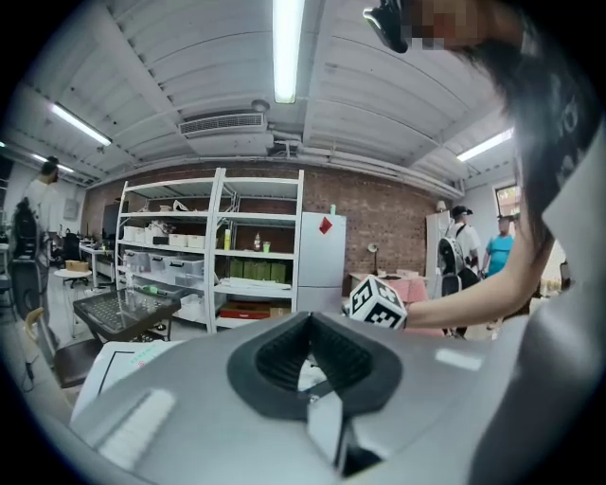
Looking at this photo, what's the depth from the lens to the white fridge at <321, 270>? 1.62 meters.
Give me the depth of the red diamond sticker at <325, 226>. 1.65 meters.
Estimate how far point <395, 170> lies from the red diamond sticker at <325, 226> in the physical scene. 1.81 meters.
